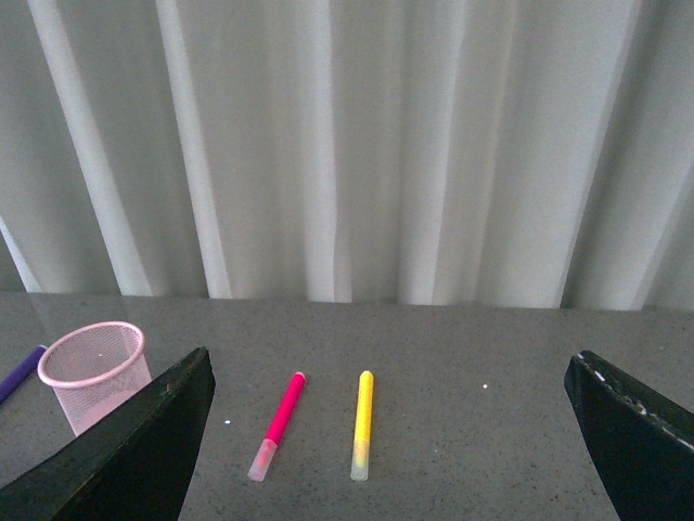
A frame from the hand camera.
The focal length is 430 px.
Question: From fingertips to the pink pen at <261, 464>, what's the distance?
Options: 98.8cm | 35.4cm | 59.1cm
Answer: 35.4cm

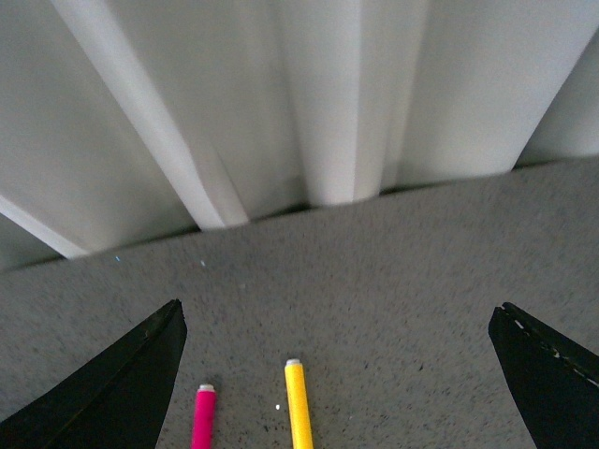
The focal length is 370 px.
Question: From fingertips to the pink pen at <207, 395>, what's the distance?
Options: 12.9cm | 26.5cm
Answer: 26.5cm

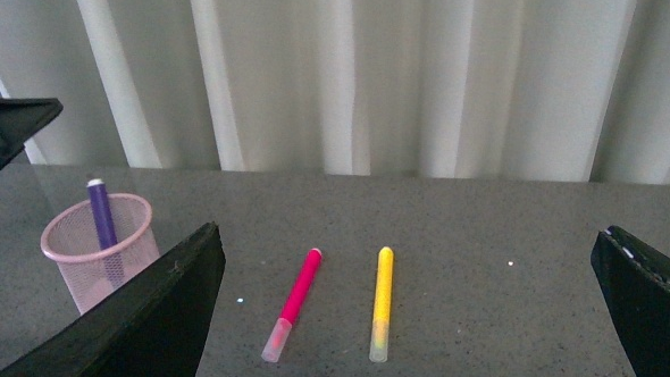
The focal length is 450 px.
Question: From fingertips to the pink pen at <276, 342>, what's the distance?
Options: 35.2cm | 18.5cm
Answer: 35.2cm

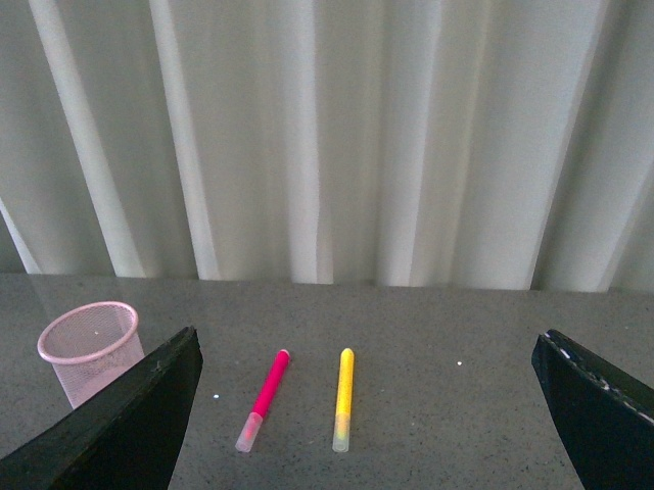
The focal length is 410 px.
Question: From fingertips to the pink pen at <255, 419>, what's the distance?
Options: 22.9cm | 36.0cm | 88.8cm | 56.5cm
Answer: 36.0cm

